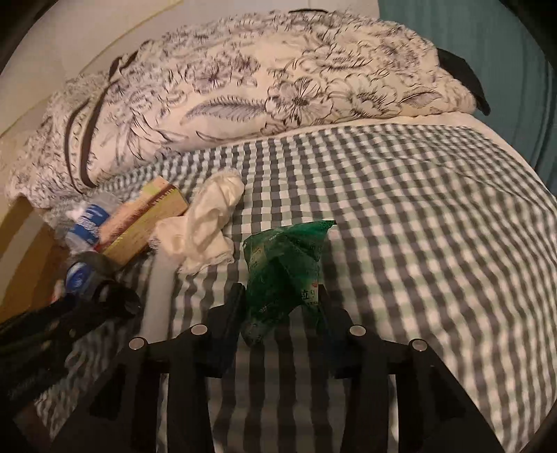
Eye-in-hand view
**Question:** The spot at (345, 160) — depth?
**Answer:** 22.5 centimeters

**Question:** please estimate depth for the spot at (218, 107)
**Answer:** 27.4 centimeters

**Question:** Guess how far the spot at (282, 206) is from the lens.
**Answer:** 19.8 centimeters

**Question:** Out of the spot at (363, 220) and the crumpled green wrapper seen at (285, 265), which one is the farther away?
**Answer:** the spot at (363, 220)

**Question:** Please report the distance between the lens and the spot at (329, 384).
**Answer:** 9.7 centimeters

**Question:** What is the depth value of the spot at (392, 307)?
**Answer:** 12.0 centimeters

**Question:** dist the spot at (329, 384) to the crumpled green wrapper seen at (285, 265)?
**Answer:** 7.3 centimeters

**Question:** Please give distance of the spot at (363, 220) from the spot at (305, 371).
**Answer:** 12.3 centimeters

